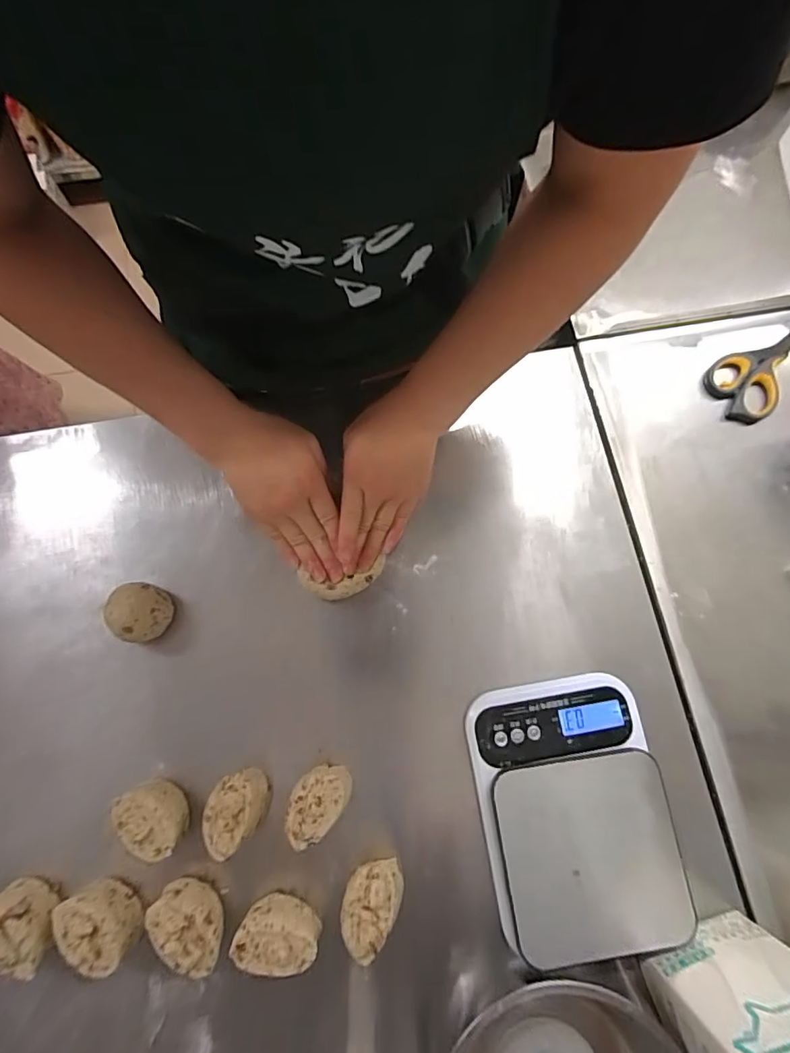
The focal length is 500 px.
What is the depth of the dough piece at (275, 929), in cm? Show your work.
Endpoints: (234, 934), (320, 934)
True size ≈ 6.5 cm
Apparent size = 320 - 234 = 86 px
Depth = focal length × true size / apparent size = 500 × 6.5 / 86 = 37.8 cm
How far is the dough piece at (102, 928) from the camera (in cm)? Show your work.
Endpoints: (97, 880), (97, 979)
True size ≈ 7.6 cm
Apparent size = 979 - 880 = 99 px
Depth = focal length × true size / apparent size = 500 × 7.6 / 99 = 38.4 cm
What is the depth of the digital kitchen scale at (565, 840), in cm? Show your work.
Endpoints: (550, 680), (604, 962)
True size ≈ 23.5 cm
Apparent size = √((604 - 550)² + (962 - 680)²) = 287 px
Depth = focal length × true size / apparent size = 500 × 23.5 / 287 = 40.9 cm
